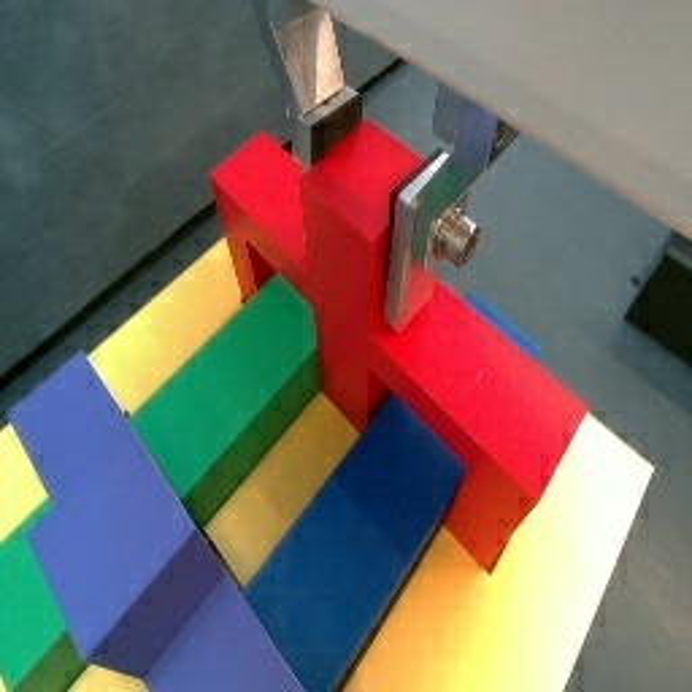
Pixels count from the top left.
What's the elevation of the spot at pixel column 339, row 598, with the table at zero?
Its height is 7.7 cm.
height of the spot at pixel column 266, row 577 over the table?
Its height is 7.7 cm.
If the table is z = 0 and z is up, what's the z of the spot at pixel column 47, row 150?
Its height is 6.5 cm.
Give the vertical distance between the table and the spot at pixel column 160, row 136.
Its height is 4.7 cm.
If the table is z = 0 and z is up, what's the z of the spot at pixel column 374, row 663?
Its height is 5.3 cm.
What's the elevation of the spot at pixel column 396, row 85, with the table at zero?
Its height is 0.0 cm.
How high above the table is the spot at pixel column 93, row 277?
It's 1.6 cm up.
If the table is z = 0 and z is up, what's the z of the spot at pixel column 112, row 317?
Its height is 0.0 cm.
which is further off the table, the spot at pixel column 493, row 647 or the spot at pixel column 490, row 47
It's the spot at pixel column 490, row 47.
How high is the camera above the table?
The camera is at 23.0 cm.
